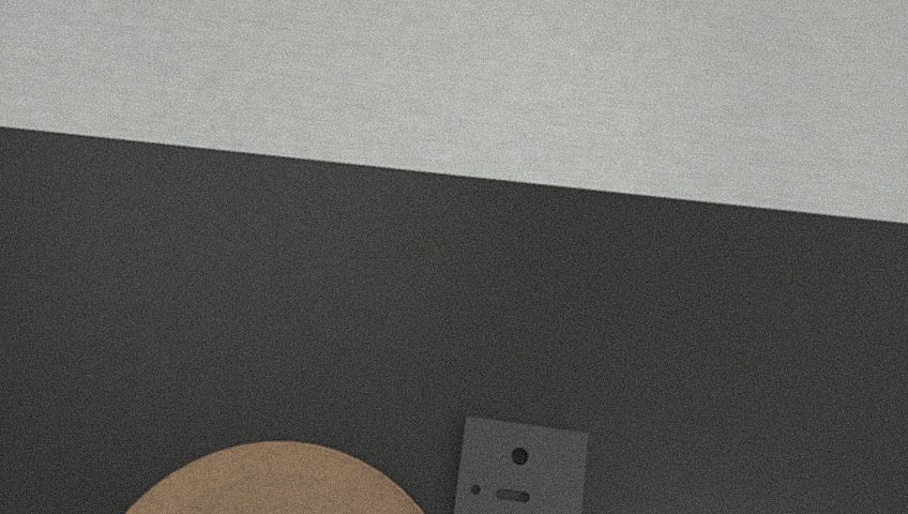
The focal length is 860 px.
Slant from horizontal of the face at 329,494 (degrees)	0
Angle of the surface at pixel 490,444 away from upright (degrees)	90
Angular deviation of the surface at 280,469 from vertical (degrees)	70
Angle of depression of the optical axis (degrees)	73
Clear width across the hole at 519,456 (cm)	1
